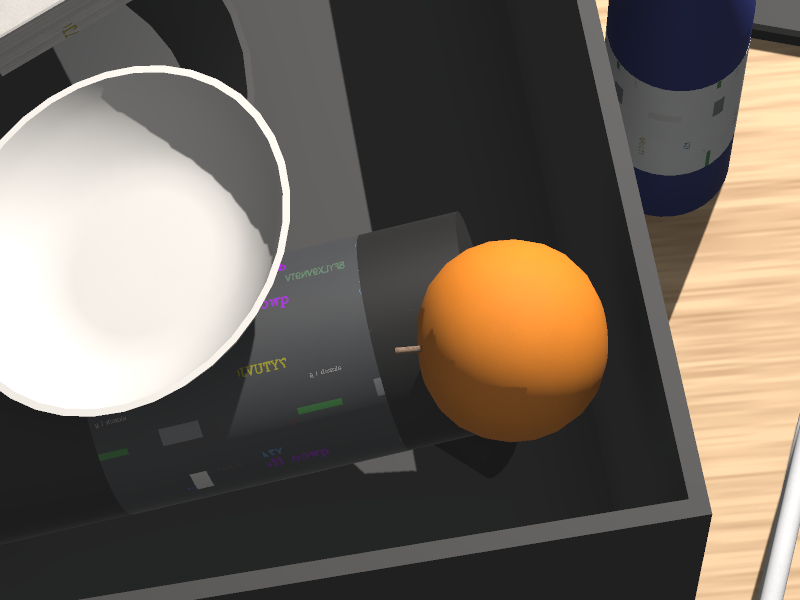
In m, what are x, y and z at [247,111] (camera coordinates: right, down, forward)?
(-0.059, -0.072, 1.230)

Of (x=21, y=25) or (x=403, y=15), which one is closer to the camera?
(x=21, y=25)

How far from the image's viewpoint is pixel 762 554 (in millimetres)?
1352

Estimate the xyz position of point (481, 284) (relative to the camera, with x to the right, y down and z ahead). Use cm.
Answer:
(3.0, -0.6, 116.1)

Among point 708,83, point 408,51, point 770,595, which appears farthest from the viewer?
point 408,51

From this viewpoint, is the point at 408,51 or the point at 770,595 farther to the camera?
the point at 408,51

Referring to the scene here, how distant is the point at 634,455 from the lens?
1.26m

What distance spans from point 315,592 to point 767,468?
306mm

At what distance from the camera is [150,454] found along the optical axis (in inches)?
49.00

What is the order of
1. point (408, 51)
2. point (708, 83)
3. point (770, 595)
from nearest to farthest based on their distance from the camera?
point (770, 595), point (708, 83), point (408, 51)

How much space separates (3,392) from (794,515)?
30.4 centimetres

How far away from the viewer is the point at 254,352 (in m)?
1.23

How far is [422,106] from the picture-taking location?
56.81 inches

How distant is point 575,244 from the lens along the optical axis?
4.415 ft

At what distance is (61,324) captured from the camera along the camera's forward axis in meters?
1.25

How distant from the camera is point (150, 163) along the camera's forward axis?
4.156 ft

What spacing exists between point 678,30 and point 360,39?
0.22 m

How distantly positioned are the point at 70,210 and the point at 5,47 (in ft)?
0.34

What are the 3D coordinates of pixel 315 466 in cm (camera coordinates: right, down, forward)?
(-3.3, 6.6, 126.1)

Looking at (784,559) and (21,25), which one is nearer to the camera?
(784,559)

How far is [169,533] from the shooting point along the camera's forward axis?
1.36m

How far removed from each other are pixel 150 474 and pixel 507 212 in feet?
0.81

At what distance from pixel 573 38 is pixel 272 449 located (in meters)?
0.20
